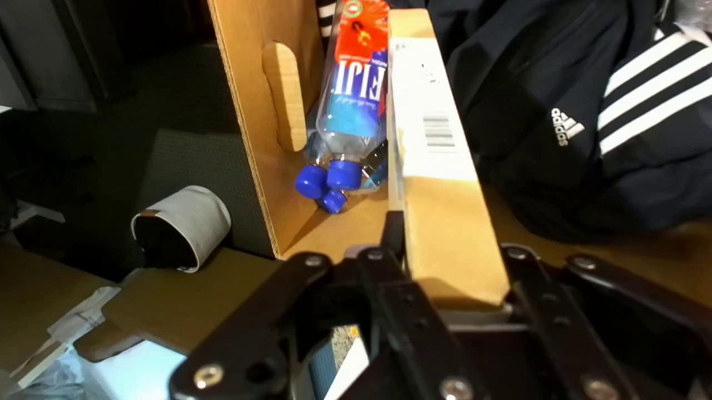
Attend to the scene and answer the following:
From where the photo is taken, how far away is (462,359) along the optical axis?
0.076 metres

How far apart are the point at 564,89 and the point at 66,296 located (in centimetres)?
300.3

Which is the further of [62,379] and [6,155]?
[6,155]

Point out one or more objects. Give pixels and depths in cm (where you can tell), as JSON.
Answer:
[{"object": "box", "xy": [436, 133], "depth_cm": 17.2}, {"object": "clear water bottle", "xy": [356, 94]}]

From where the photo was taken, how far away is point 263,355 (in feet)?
0.287

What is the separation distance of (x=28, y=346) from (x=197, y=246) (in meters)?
1.195

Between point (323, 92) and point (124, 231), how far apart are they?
8.950ft

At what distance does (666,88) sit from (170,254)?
210.6 centimetres

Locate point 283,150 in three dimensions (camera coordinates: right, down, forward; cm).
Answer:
(-7.6, -5.0, 41.1)

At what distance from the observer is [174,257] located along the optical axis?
2.014 m

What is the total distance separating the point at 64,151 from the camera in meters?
2.415

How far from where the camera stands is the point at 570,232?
15.43 inches

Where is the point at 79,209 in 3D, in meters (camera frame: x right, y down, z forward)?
(-1.849, 0.057, 2.707)

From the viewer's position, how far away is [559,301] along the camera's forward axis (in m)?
0.099

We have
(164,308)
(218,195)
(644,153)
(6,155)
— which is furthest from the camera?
(6,155)

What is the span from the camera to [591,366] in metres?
0.074

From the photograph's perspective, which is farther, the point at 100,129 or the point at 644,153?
the point at 100,129

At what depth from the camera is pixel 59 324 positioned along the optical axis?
2.316 meters
